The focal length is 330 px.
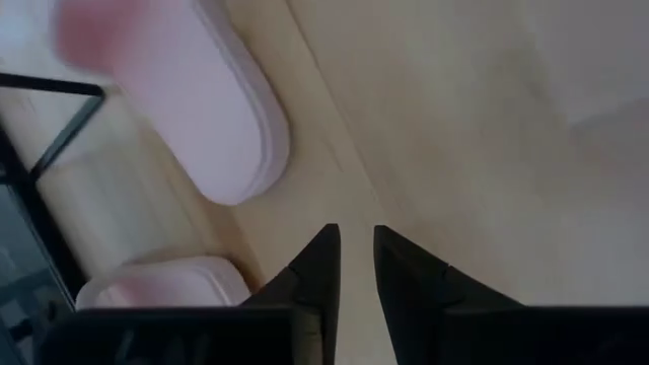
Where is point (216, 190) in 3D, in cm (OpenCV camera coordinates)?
(-6.9, 0.3, 20.4)

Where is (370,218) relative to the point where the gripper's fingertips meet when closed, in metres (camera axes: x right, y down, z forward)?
(0.016, 0.000, 0.084)

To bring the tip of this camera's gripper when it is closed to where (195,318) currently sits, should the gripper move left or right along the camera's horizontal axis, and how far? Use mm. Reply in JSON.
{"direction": "left", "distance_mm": 24}

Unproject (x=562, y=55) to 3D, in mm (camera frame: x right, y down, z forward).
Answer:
(97, -54, 134)

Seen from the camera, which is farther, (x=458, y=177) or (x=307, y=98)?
(x=307, y=98)

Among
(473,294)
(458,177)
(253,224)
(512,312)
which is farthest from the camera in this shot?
(253,224)

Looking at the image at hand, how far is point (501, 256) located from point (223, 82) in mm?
174

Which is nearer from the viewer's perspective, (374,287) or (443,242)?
(443,242)

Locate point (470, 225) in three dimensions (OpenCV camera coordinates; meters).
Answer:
(0.074, 0.021, 0.169)

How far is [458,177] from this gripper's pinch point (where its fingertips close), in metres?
0.082

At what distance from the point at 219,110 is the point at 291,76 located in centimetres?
4.6

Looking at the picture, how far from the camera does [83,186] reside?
0.332 meters

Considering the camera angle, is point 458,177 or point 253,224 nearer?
point 458,177

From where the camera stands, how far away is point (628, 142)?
132 mm

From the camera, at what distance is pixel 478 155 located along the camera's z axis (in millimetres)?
158

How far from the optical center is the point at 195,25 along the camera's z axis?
0.592 ft

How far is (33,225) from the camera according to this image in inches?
14.76

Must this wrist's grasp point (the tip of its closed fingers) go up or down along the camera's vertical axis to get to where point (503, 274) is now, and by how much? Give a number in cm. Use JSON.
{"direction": "down", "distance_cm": 2.7}

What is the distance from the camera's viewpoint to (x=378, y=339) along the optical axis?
0.214 metres

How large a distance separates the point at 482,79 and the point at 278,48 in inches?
4.45

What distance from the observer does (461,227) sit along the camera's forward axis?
0.171 meters

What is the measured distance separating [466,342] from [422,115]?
133 mm

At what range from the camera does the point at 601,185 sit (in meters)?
0.139

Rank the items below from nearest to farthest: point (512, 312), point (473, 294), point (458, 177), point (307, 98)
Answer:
point (512, 312), point (473, 294), point (458, 177), point (307, 98)

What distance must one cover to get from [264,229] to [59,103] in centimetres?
25.4

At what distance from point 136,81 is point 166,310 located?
0.734ft

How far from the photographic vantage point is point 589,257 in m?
0.148
